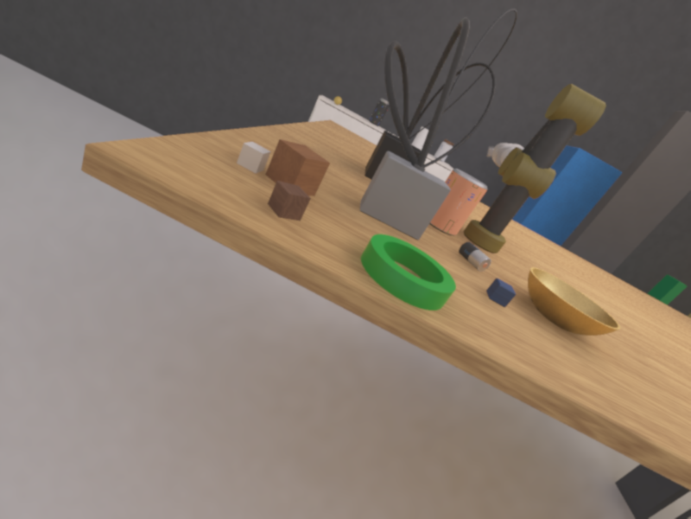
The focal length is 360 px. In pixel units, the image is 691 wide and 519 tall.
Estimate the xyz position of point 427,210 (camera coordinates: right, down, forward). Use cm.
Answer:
(12.4, -7.3, 53.8)

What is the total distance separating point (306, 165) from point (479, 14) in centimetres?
250.1

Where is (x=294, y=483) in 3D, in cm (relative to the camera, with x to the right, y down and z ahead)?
(-14.1, 62.5, 99.8)

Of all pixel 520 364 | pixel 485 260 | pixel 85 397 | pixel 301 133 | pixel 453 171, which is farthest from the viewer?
pixel 85 397

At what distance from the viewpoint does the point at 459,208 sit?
66.0 cm

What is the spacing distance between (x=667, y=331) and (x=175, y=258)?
1.73 meters

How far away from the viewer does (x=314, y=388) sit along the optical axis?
132.3cm

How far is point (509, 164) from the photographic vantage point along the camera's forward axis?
2.419ft

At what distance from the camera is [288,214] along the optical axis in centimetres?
39.0

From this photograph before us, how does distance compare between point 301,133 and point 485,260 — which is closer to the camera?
point 485,260

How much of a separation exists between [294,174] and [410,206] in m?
0.18

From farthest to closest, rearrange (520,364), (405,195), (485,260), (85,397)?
(85,397)
(485,260)
(405,195)
(520,364)

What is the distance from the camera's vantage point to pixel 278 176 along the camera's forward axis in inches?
18.50

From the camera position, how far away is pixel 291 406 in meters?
1.21

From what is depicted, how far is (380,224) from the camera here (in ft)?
1.77

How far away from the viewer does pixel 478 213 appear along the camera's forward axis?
44.94 inches

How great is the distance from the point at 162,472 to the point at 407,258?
0.85 meters

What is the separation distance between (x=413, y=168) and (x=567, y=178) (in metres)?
1.71

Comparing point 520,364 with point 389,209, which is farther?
point 389,209

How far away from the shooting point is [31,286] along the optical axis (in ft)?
3.70

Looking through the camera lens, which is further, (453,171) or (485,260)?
(453,171)

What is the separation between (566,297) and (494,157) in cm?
43.1

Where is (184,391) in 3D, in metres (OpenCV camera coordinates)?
(-0.483, 0.395, 1.074)
